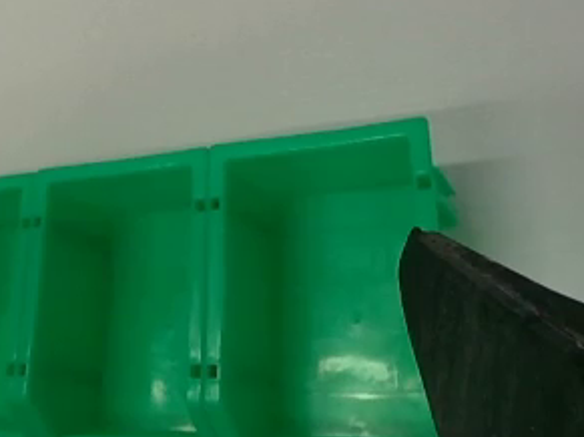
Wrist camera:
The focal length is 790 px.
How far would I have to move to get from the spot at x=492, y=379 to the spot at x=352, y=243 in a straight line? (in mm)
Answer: Around 369 mm.
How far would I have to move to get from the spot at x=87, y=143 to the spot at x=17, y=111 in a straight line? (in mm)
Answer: Around 81 mm.
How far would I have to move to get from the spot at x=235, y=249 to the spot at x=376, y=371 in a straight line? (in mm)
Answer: Around 103 mm.
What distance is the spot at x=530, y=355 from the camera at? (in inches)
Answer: It's roughly 4.0 in from the lens.
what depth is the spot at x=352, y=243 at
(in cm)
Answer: Looks like 48.2 cm.
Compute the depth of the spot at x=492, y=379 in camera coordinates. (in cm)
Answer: 11.4 cm, roughly.
